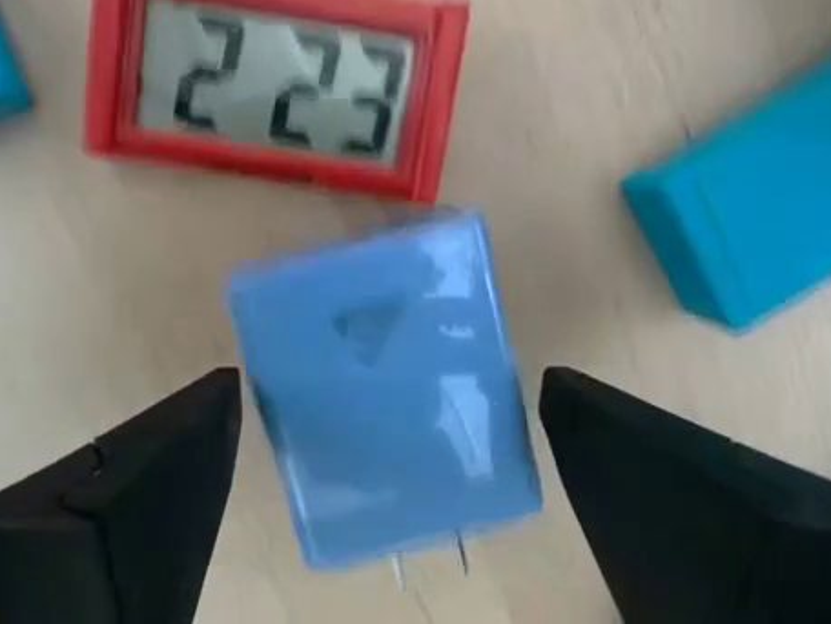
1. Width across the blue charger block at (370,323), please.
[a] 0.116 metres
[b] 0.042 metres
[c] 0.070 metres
[b] 0.042 metres
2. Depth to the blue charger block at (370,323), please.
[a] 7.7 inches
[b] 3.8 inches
[b] 3.8 inches
